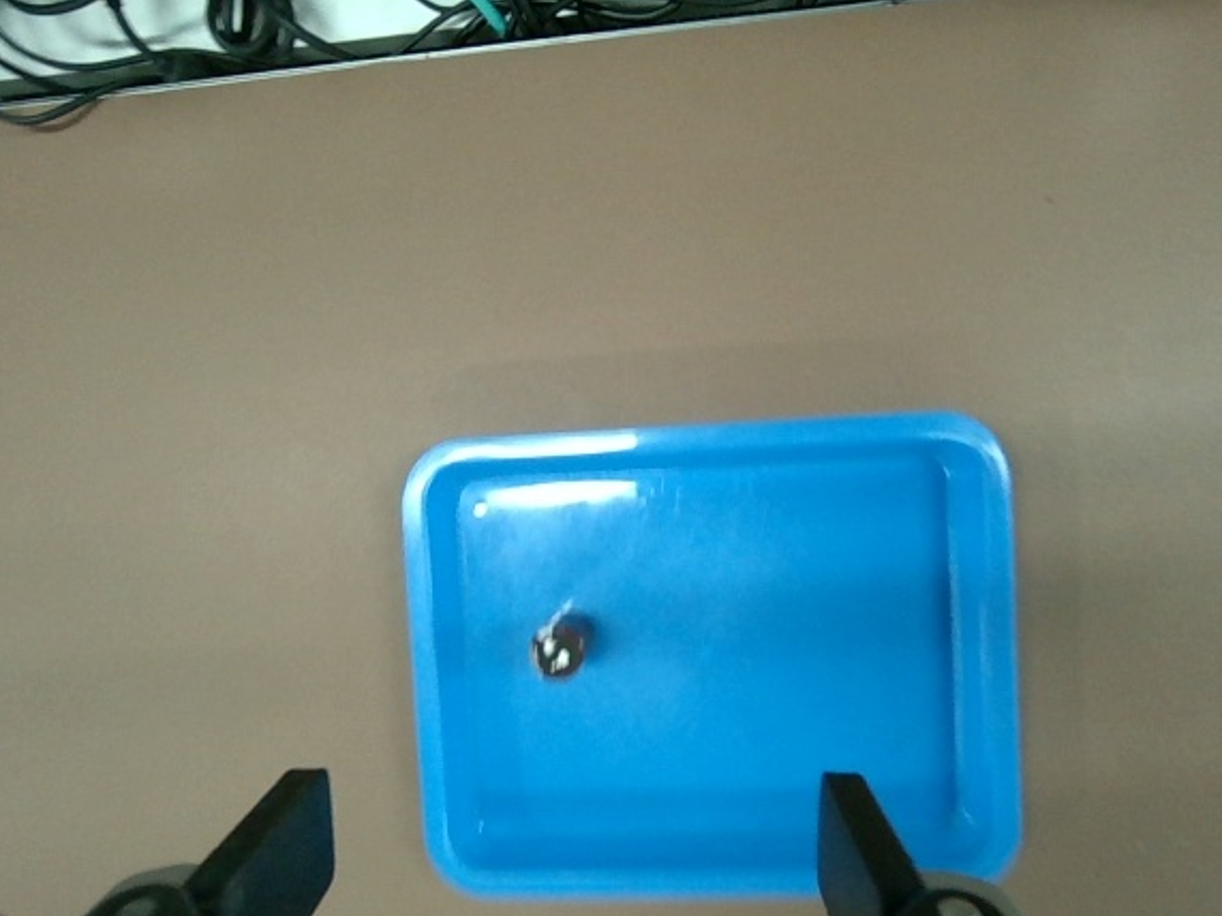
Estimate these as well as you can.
### Determine the physical width of the tray at pixel (792, 626). I need it in millimetres. Digits only.
335

